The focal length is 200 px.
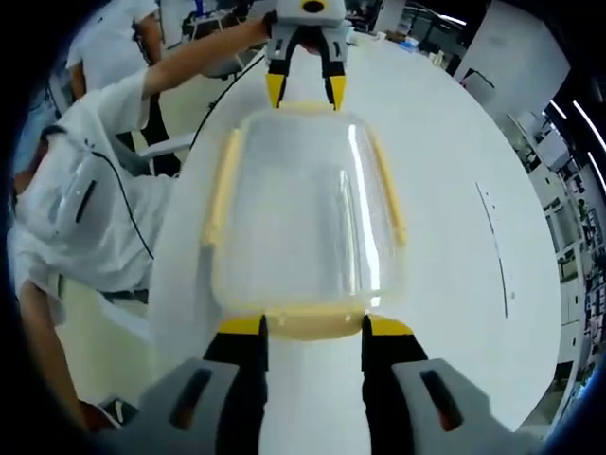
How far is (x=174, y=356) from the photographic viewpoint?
15.1cm

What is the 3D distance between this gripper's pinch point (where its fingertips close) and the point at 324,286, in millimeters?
82

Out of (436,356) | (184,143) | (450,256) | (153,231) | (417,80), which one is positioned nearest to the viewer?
(436,356)

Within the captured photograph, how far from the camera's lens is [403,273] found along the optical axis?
229mm

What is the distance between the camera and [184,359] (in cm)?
15.2

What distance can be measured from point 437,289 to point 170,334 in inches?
13.44

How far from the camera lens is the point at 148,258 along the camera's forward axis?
356mm

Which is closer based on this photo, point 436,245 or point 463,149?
point 436,245

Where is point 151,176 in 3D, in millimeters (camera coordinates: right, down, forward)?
(-466, -153, 413)

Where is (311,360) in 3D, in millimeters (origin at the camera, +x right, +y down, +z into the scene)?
(-3, 137, 177)

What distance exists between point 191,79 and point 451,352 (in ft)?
9.79

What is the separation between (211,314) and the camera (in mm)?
181

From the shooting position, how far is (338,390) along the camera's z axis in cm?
16.5

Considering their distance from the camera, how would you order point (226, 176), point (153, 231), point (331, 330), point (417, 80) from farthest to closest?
1. point (417, 80)
2. point (153, 231)
3. point (226, 176)
4. point (331, 330)

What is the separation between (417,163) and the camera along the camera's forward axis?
0.32 m

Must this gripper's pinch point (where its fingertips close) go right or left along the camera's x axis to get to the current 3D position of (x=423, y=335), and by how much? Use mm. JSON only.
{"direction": "right", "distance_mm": 128}

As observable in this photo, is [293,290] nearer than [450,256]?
Yes

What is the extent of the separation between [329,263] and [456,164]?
1.237ft

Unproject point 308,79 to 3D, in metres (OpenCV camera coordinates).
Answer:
(-0.014, -0.383, 0.399)

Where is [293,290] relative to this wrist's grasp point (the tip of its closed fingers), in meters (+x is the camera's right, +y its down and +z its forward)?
(-0.033, 0.008, 0.076)

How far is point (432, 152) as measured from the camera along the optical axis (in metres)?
0.34

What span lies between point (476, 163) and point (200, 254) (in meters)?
0.62

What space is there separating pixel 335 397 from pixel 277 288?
0.469 ft

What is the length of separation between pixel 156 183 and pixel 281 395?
1.825ft

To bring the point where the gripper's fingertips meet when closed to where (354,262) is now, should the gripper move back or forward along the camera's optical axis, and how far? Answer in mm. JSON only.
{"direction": "forward", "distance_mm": 96}

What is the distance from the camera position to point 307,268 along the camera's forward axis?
21.4cm

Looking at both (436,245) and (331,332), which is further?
(436,245)
